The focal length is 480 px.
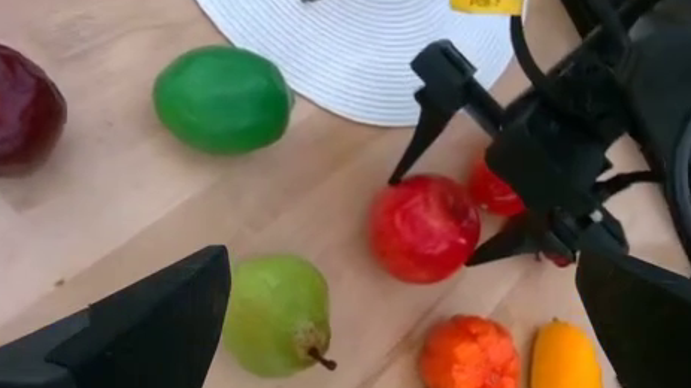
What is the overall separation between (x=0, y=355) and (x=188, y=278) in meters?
0.030

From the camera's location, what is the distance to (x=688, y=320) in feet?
0.240

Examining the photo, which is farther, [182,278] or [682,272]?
[682,272]

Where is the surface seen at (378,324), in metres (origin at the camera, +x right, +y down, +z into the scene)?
(0.026, 0.102, 0.382)

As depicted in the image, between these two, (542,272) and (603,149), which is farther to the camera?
(542,272)

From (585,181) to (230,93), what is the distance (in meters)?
0.201

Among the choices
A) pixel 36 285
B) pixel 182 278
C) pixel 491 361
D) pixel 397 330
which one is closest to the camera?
pixel 182 278

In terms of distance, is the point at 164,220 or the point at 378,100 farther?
the point at 378,100

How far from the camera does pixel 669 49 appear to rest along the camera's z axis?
189 millimetres

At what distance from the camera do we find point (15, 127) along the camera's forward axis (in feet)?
0.732

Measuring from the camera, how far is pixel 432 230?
329mm

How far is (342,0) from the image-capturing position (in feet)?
1.291

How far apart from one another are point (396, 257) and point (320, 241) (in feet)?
0.203

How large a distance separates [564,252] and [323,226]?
170mm

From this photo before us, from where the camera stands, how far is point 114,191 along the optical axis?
307 millimetres

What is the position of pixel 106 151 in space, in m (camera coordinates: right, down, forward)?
(-0.151, -0.027, 0.307)

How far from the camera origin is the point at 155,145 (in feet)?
1.052

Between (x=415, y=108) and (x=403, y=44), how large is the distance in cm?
5.7

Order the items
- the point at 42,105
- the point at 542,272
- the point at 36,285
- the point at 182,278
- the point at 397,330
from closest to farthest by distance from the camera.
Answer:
the point at 182,278 → the point at 42,105 → the point at 36,285 → the point at 397,330 → the point at 542,272

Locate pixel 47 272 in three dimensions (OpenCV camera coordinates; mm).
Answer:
(-175, 46, 287)

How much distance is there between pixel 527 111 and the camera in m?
0.253

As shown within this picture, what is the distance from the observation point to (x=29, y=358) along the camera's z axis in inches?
2.34

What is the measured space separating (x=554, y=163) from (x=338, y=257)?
7.26 inches
